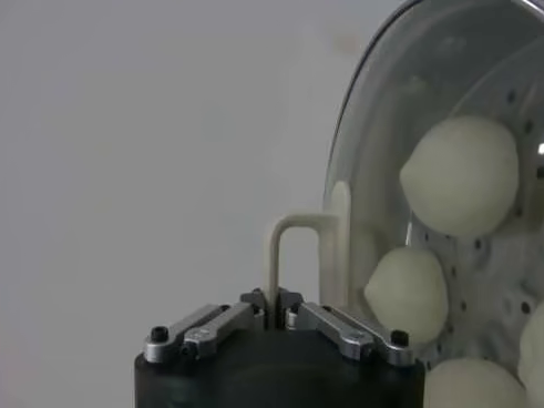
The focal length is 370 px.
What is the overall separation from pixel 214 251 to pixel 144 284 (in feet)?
0.36

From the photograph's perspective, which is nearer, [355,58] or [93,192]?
[93,192]

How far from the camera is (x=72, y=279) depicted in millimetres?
498

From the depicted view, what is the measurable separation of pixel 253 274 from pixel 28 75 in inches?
17.28

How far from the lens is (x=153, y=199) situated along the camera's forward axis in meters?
0.52

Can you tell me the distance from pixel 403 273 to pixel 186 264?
322 mm

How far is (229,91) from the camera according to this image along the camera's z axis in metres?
0.55

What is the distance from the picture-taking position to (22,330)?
48.4 centimetres

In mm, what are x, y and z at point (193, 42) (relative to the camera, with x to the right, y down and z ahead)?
(-120, -245, 550)

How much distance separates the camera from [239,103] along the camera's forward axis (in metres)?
0.55

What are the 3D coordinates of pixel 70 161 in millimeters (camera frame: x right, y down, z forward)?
(-292, -62, 512)

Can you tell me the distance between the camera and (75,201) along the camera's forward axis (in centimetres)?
50.9

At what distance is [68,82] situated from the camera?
1.711ft

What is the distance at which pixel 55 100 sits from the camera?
51.7cm

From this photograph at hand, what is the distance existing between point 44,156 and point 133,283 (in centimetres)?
22.3

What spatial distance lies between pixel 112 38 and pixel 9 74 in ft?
0.52

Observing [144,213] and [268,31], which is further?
[268,31]

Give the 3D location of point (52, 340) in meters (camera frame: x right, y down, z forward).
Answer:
(-0.305, 0.190, 0.488)

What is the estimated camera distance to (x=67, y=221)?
0.51 meters

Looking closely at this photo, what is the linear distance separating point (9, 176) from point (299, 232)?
425 millimetres

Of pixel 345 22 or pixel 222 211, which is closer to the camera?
pixel 222 211
